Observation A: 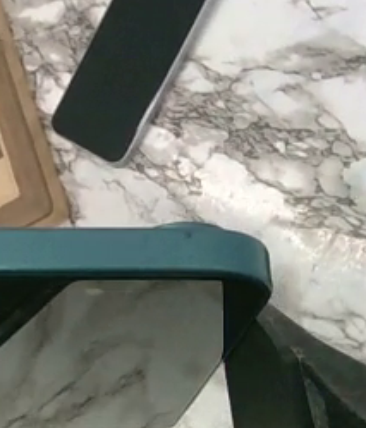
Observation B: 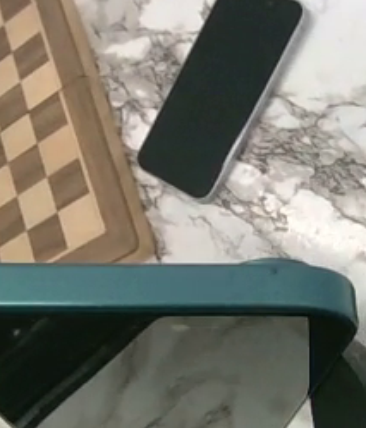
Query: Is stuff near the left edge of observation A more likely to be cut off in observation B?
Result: no
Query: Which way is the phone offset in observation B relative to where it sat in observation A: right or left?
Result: right
